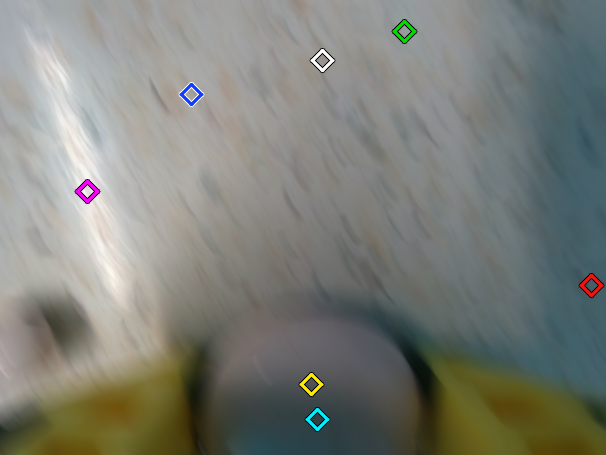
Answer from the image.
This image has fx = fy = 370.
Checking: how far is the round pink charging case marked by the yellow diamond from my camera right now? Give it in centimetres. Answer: 7.2 cm
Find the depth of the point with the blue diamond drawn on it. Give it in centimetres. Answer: 7.3 cm
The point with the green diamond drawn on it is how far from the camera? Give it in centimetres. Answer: 7.0 cm
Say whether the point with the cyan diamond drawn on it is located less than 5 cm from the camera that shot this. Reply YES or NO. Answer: NO
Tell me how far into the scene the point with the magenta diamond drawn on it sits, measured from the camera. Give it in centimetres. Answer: 7.9 cm
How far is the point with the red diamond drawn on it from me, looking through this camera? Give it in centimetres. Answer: 8.6 cm
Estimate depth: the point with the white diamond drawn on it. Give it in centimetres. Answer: 7.1 cm
